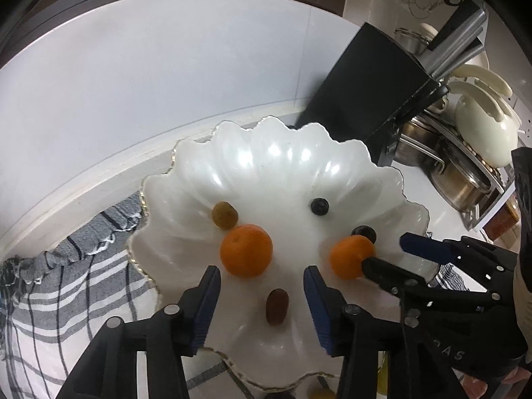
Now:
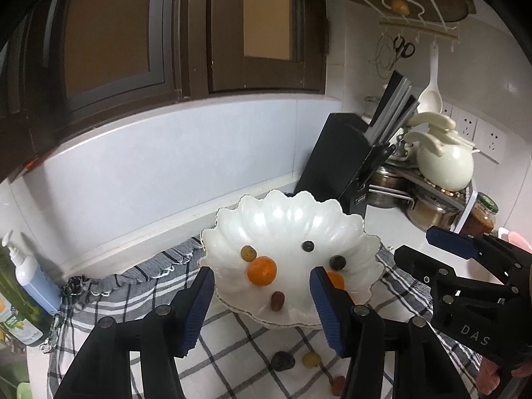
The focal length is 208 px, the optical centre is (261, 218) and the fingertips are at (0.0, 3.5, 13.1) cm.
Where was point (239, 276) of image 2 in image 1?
[207, 257]
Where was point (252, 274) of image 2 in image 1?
[229, 255]
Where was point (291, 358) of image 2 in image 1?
out of view
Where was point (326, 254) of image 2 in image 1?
[346, 222]
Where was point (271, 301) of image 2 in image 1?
[266, 307]
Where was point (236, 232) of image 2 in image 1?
[205, 178]
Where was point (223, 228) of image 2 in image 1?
[184, 172]
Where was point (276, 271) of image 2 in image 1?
[272, 250]
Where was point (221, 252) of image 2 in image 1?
[177, 213]
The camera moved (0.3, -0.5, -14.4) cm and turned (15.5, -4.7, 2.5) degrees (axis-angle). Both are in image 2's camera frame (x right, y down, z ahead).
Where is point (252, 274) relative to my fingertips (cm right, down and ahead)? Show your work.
In image 1: (229, 255)
Lens distortion: small
With the camera's turn undone = (229, 255) rotated by (-15.5, 4.7, -2.5) degrees = (247, 318)
Shift in y = 318 - 274 = 44 px
Pixels from centre = 318 - 218 = 100 px
Depth = (focal length · move down - pixels from centre · move ahead) / shift = (208 · (-0.5) - 100 · (-14.4)) / 44 = (-104 - (-1440)) / 44 = 1336 / 44 = 30.4 cm
Right of the camera ≈ -1.5 cm
Down from the camera ≈ 8.5 cm
Offset = (right, down, depth) - fingertips = (-1.5, 8.5, 30.4) - (0.0, 3.5, 13.1) = (-1.5, 5.0, 17.3) cm
Between the fingers? no
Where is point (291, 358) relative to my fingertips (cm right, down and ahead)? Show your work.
In image 1: out of view, so can't triangulate
Depth ≈ 20.8 cm
Right of the camera ≈ 3.6 cm
Down from the camera ≈ 17.1 cm
Offset = (right, down, depth) - fingertips = (3.6, 17.1, 20.8) - (0.0, 3.5, 13.1) = (3.6, 13.6, 7.7) cm
Between the fingers? no
